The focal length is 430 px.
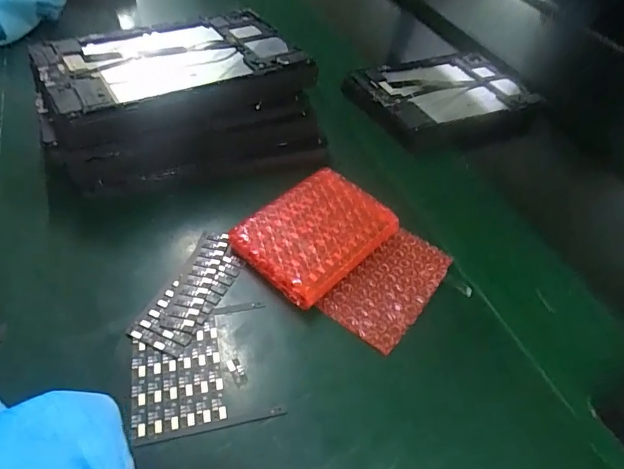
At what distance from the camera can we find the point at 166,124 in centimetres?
37.4

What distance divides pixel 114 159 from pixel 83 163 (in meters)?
0.025

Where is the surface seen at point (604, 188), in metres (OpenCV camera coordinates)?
(0.695, -0.110, 1.029)

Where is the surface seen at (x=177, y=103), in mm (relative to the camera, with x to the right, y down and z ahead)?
(-116, -112, 372)

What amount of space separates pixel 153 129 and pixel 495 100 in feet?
1.468

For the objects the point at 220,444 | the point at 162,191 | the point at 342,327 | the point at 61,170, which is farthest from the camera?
the point at 162,191

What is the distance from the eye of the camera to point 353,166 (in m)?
0.476

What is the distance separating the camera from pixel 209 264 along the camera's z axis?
35.5 cm

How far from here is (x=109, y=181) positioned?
1.268ft

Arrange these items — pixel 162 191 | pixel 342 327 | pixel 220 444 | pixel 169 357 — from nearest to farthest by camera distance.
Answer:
pixel 220 444 → pixel 169 357 → pixel 342 327 → pixel 162 191

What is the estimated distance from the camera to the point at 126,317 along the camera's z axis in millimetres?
318

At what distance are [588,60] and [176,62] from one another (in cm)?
79.1

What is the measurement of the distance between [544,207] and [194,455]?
106.3 cm

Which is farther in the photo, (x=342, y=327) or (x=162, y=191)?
(x=162, y=191)

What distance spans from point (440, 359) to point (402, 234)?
0.121 meters

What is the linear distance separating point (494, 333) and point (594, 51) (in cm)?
72.6

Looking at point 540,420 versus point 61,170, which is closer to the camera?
point 540,420

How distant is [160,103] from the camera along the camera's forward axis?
366 millimetres

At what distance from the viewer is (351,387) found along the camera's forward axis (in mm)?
301

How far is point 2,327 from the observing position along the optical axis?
0.305m

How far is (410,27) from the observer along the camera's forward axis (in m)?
1.111

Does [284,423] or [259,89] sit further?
[259,89]

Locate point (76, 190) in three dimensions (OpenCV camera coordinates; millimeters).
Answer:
(-208, -39, 382)
